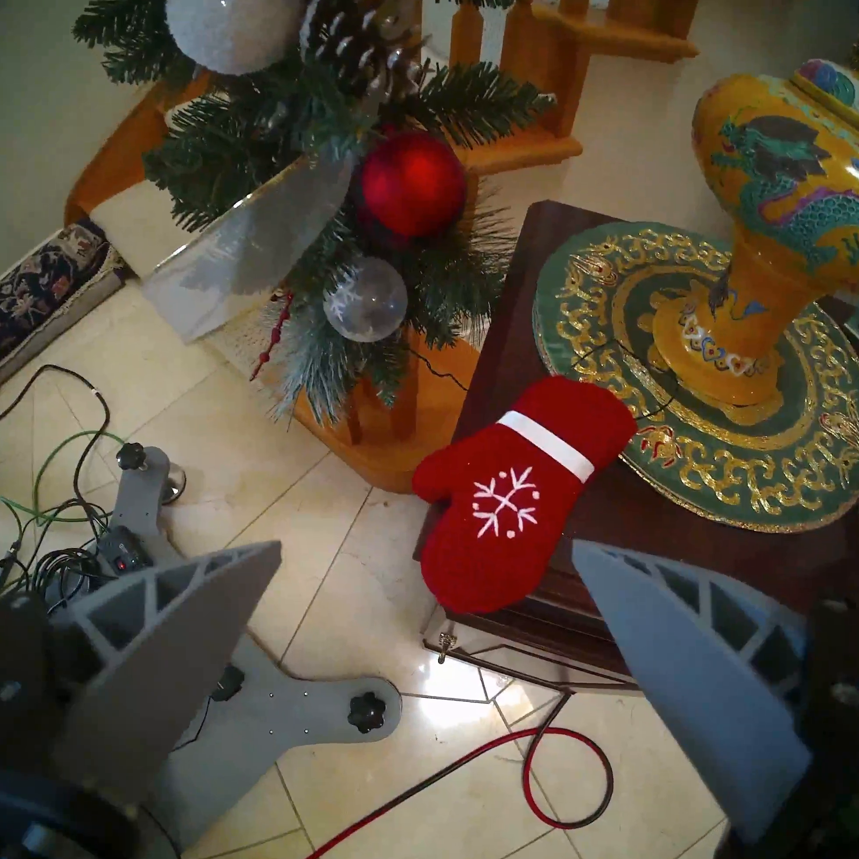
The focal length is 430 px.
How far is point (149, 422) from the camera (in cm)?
101.2
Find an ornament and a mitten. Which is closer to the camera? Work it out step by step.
Ornament: pixel (366, 307), depth ~ 37.4 cm
Mitten: pixel (511, 479), depth ~ 19.5 cm
Compare the depths: 19.5 < 37.4
Answer: mitten
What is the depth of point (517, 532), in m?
0.182
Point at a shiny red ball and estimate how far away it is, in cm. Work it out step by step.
Pixel: (409, 179)
Edges: (373, 150), (457, 219)
Apparent size = sqrt((457 - 373)**2 + (219 - 150)**2) = 109 px
True size ~ 7.0 cm
Distance = focal length * true size / apparent size = 430 * 7.0 / 109 = 27.6 cm
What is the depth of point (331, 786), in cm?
66.2
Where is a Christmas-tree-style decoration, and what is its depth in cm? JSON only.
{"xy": [347, 95], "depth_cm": 18.5}
